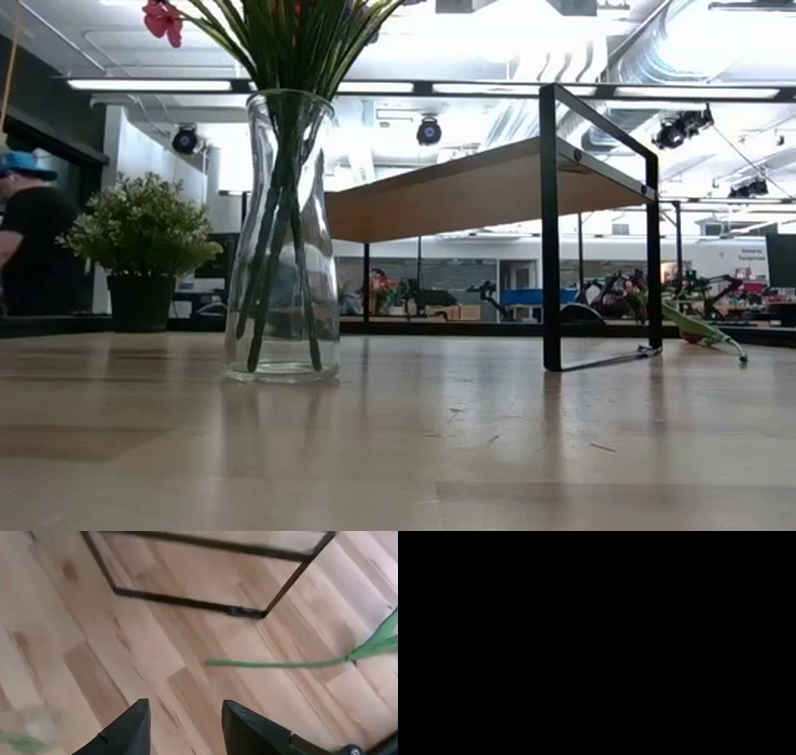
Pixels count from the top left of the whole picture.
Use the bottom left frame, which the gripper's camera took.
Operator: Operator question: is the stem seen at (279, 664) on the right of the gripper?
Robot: Yes.
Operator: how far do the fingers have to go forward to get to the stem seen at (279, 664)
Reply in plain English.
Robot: Close to 232 millimetres.
